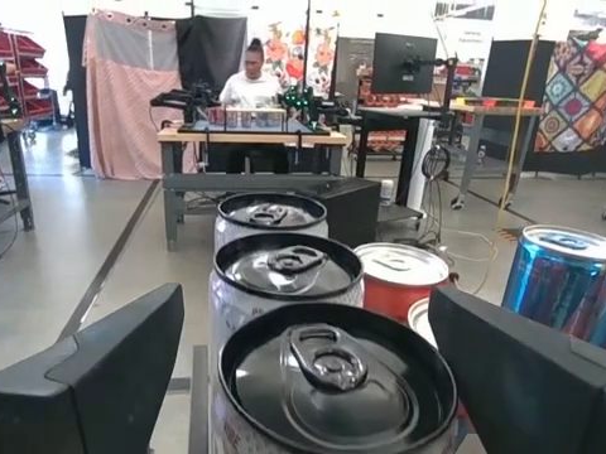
[request] Filling the blank in 'the silver can seen at (256,212) is to the ___ of the silver-topped can seen at (564,257)', which word makes it true, left or right?
[reply] left
[request] If the arm on the image's left takes whichever of the two is further left, which does it take, the silver can seen at (256,212) or the silver-topped can seen at (564,257)?
[reply] the silver can
